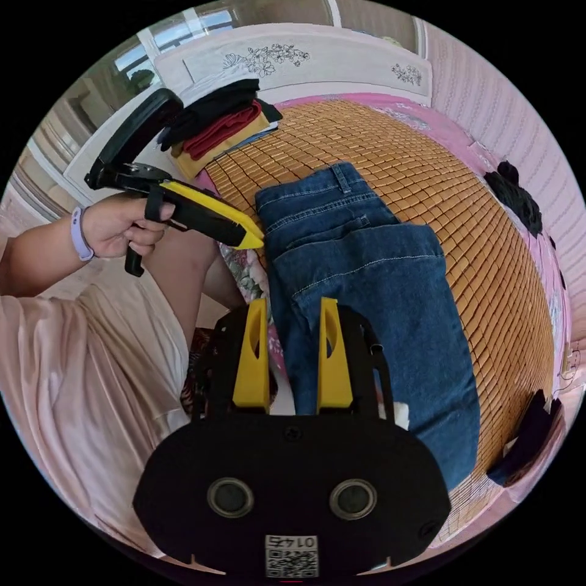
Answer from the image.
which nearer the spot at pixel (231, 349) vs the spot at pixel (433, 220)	spot at pixel (231, 349)
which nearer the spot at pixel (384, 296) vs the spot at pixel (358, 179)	spot at pixel (384, 296)
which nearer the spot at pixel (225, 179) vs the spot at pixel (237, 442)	spot at pixel (237, 442)
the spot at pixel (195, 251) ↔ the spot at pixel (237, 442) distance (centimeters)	43.1
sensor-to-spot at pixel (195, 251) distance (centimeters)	36.9
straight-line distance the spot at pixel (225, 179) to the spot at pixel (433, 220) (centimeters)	56.7
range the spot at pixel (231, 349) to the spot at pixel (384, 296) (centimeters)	19.8
